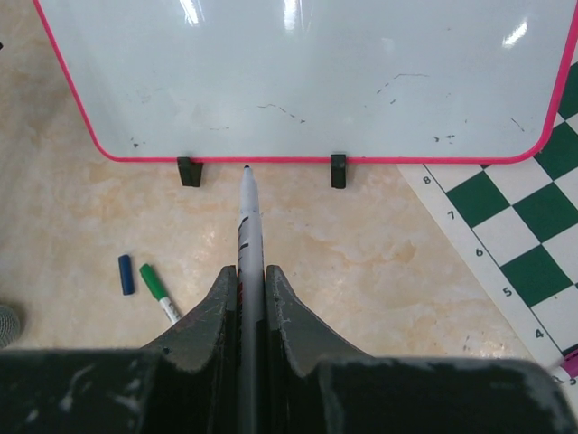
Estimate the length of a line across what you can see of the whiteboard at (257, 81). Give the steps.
Physical span ≈ 41.7 cm
Edges: (69, 81), (564, 81)
Apparent span = 564 - 69 = 495 px
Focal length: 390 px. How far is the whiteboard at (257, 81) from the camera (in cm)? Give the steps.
Distance from the camera = focal length × physical span / apparent span = 390 × 41.7 / 495 = 32.9 cm
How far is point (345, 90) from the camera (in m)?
0.310
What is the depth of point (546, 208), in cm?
31.2
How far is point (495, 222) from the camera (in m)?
0.322
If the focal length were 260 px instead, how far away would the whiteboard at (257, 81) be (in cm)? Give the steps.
Distance from the camera = focal length × physical span / apparent span = 260 × 41.7 / 495 = 21.9 cm
